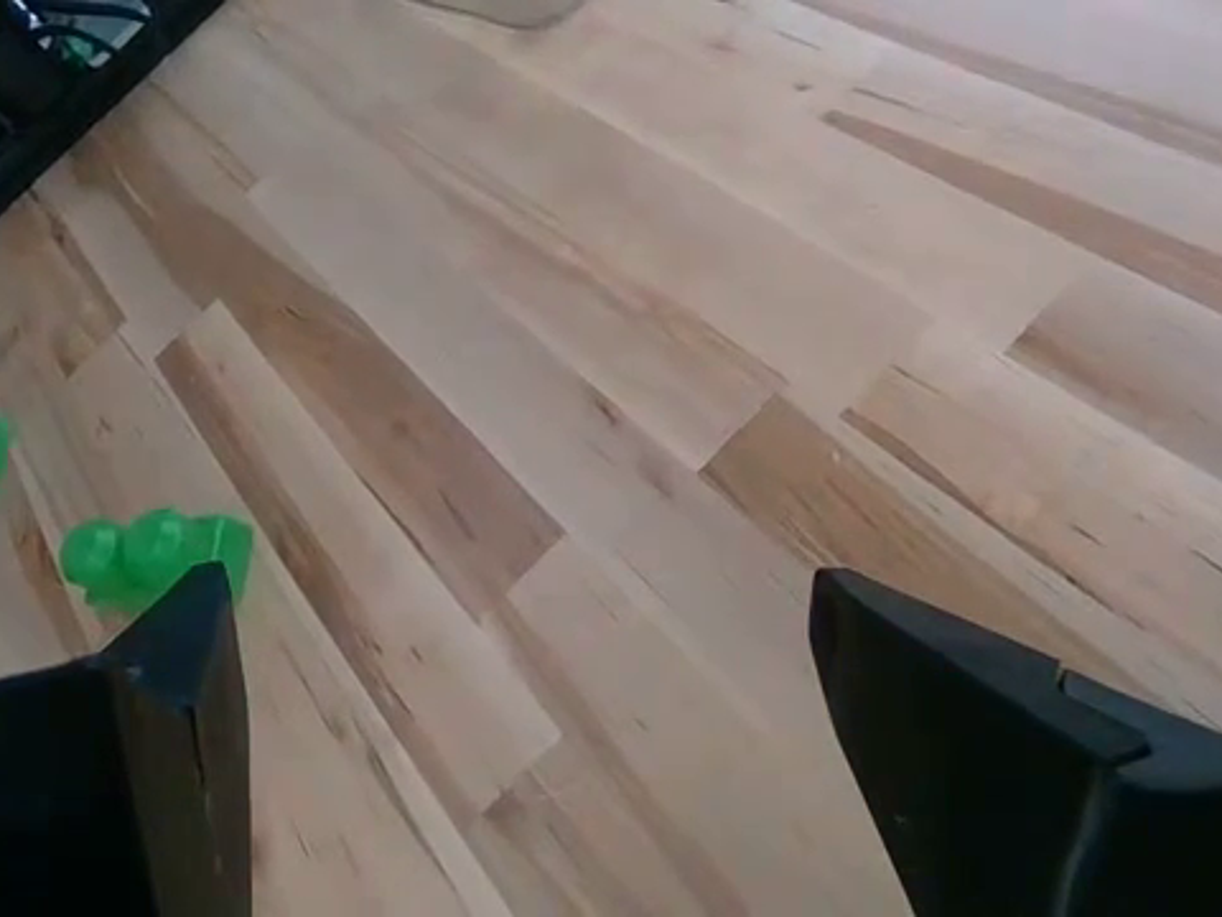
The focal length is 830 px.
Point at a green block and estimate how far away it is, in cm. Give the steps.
Position in the image: (126, 561)
Edges: (65, 576), (251, 545)
Size in the image = √((251 - 65)² + (576 - 545)²) = 189 px
Actual size ≈ 6.8 cm
Distance = focal length · actual size / size in the image = 830 · 6.8 / 189 = 29.9 cm
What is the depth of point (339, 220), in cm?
39.5
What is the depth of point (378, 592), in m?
0.300
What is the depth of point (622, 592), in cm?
26.6
